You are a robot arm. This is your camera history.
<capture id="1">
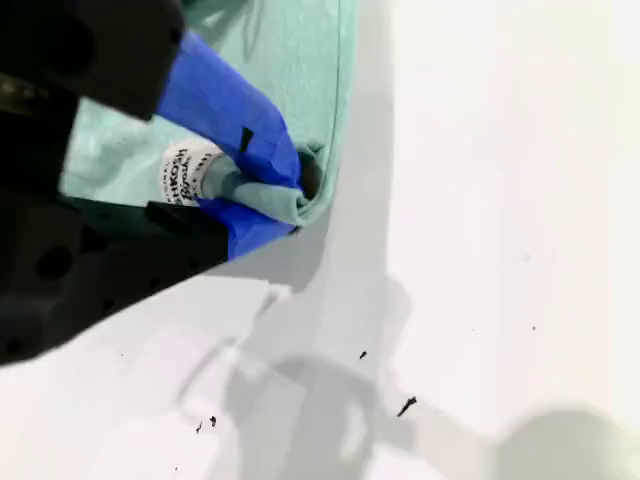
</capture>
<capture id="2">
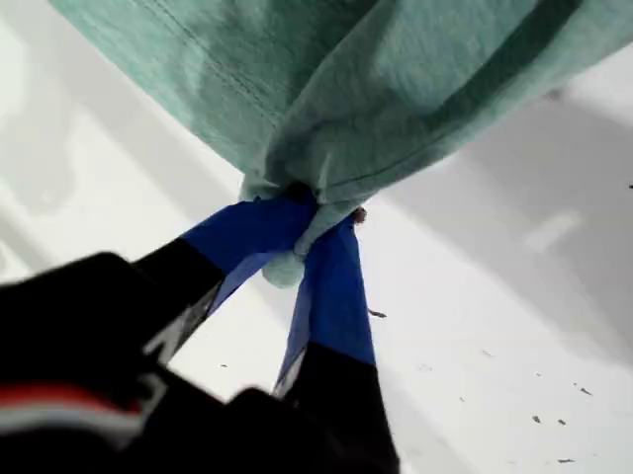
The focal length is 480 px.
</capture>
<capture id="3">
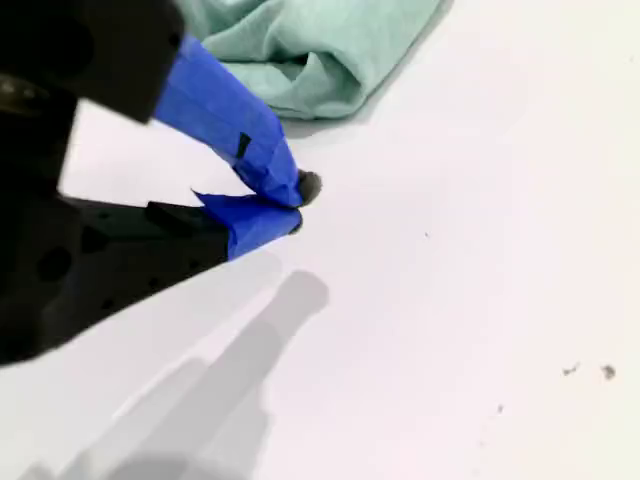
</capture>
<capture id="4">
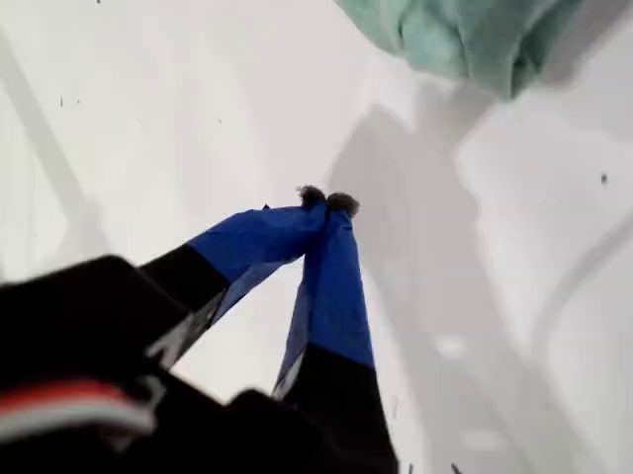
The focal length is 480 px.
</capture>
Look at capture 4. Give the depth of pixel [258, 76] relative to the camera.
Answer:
Around 260 millimeters.
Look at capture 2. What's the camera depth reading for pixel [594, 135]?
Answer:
Around 119 millimeters.
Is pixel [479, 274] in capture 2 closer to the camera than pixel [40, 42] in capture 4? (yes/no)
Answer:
Yes.
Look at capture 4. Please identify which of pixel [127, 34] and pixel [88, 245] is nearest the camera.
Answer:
Pixel [127, 34].
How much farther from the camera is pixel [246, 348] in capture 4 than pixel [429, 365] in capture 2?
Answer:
103 millimeters.
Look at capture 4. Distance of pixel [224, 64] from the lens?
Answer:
Around 270 millimeters.
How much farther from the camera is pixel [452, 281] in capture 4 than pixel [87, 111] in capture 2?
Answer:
30 millimeters.
